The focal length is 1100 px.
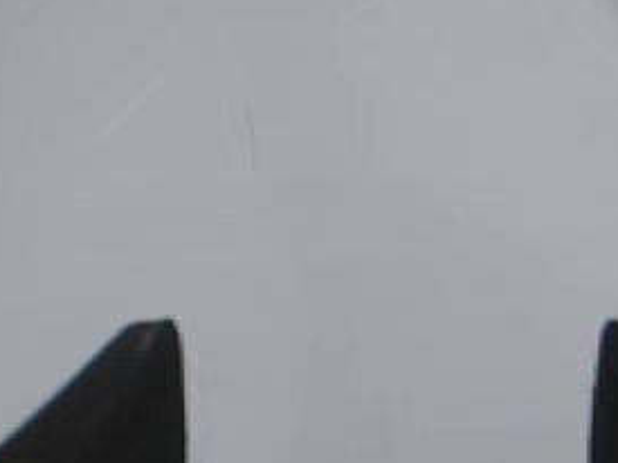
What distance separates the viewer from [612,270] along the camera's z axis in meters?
0.427

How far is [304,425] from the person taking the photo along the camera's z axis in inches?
15.47

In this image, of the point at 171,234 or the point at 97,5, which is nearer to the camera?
the point at 171,234

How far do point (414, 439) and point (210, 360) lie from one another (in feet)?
0.257

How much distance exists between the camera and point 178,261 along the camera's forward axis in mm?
435

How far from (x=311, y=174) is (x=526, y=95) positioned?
10.6cm

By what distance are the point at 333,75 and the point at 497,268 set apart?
0.123 meters

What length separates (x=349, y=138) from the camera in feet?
1.547

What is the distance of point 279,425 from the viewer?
39.3 cm

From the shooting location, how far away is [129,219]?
448 millimetres

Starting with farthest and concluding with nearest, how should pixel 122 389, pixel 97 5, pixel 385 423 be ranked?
pixel 97 5
pixel 385 423
pixel 122 389

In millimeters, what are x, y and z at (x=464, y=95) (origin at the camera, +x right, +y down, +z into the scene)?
(69, -60, 485)

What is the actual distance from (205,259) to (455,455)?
0.121 meters

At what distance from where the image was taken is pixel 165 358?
110mm

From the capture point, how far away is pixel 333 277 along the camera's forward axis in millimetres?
429

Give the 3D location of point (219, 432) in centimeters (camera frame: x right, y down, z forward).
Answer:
(-3.0, 6.8, 39.2)

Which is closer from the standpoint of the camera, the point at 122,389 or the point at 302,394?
the point at 122,389

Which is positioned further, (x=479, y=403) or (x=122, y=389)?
(x=479, y=403)

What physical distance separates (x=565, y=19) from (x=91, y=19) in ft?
0.739

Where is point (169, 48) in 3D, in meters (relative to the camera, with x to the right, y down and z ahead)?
(-0.064, -0.084, 0.507)

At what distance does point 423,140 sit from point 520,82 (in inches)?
2.26

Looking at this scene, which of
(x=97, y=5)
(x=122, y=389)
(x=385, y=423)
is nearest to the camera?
(x=122, y=389)

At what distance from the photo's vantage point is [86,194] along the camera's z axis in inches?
17.98
